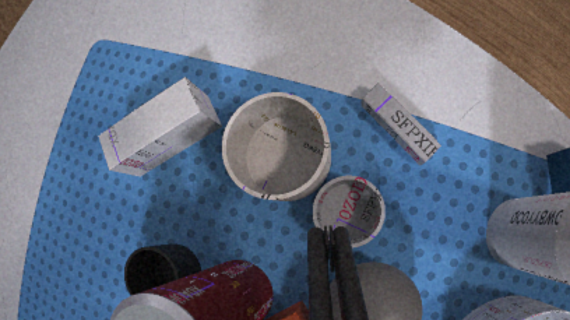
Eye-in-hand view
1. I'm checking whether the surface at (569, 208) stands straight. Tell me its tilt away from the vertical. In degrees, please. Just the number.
0
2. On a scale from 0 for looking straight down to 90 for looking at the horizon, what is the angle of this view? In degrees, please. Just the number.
13
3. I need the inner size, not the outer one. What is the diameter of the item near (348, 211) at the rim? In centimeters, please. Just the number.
4.3
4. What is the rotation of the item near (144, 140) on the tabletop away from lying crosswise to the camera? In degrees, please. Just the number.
28
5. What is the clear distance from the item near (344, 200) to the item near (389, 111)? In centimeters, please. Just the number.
3.8
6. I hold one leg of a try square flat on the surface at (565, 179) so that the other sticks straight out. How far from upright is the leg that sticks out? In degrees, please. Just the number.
90
